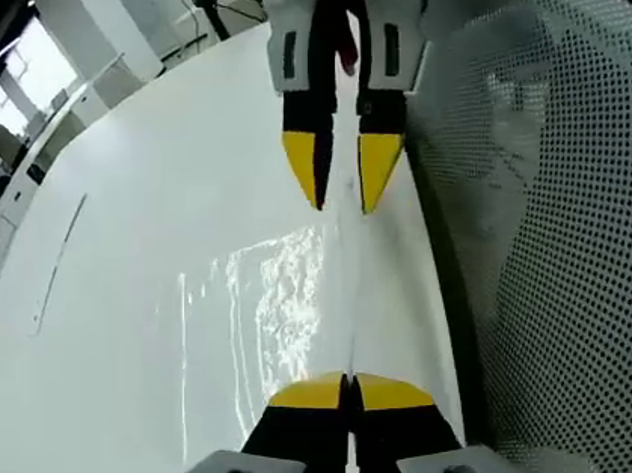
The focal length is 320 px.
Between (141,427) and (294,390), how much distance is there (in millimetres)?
227

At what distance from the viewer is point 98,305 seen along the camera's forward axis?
319 millimetres

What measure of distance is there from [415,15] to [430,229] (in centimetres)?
15.9

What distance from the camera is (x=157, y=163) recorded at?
434 millimetres

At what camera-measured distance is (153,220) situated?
1.162 ft

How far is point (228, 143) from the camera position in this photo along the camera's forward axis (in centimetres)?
37.5

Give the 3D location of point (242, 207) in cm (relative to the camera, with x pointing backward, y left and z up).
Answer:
(-30.1, 7.1, 2.8)

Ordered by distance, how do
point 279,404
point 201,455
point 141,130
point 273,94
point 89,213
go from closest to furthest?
point 279,404 → point 201,455 → point 273,94 → point 89,213 → point 141,130

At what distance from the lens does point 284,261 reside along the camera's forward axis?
24.8 centimetres

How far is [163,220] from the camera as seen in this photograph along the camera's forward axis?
345 millimetres

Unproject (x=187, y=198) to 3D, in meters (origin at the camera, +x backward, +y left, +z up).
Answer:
(-0.347, 0.149, 0.043)

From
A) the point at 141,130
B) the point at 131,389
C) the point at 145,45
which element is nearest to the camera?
the point at 131,389

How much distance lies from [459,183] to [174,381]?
270mm

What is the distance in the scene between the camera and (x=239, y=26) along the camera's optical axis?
93.6 cm

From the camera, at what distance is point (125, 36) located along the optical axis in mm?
2931

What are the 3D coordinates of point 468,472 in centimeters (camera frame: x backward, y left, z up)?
(-4.8, -3.0, -5.0)

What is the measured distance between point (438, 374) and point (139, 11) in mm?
5436

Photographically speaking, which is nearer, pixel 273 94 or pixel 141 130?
pixel 273 94

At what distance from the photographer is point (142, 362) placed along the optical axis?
0.249 meters

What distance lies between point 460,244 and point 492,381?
0.095 metres

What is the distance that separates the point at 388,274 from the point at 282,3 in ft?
0.590

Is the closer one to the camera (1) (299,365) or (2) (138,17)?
(1) (299,365)
